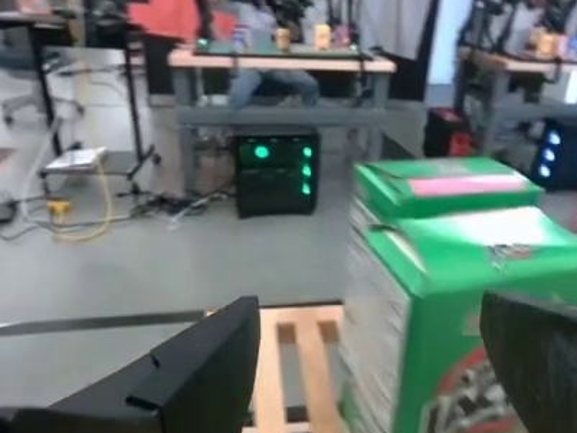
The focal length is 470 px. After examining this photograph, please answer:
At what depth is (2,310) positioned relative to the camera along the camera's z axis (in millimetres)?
1607

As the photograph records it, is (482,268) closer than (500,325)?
No

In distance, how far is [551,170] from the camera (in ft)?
8.980

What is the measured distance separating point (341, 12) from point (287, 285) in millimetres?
1409

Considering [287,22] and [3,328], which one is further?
[287,22]

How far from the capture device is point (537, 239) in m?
0.145

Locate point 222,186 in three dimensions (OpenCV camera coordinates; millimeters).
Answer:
(-332, -152, 2430)

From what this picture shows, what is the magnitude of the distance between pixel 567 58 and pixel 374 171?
2.649 m

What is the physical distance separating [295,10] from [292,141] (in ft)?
2.030

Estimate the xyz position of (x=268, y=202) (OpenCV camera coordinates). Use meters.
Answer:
(-0.091, -0.067, 2.244)

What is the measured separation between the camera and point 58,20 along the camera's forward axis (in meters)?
2.020

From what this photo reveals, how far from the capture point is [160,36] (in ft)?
8.296

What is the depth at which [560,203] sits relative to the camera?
2698 mm

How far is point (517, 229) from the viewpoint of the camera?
0.152 meters

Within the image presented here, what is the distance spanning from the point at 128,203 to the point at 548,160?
2407 mm

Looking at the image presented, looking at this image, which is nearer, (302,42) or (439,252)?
(439,252)

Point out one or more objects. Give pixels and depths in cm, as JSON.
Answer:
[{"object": "green boxes", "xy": [466, 304], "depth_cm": 13.9}]

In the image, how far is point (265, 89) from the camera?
2203 mm
